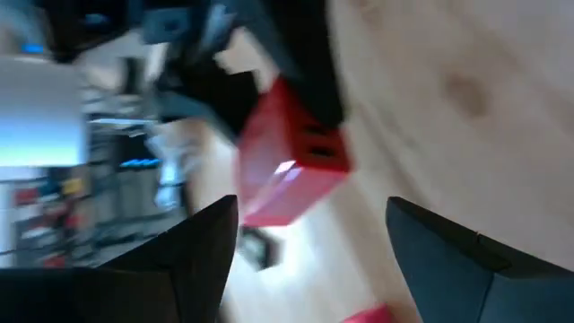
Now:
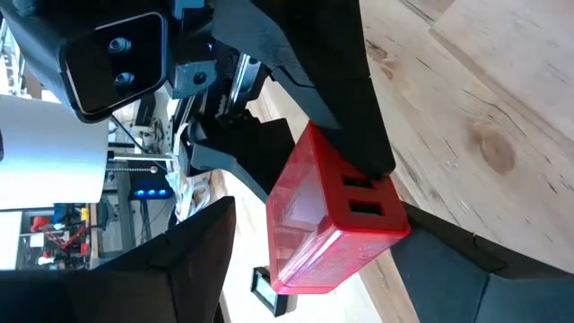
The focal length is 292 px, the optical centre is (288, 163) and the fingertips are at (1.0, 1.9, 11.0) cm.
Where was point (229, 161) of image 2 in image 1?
[203, 108]
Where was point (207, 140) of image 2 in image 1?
[182, 87]
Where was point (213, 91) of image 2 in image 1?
[187, 40]
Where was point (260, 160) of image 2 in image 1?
[232, 108]
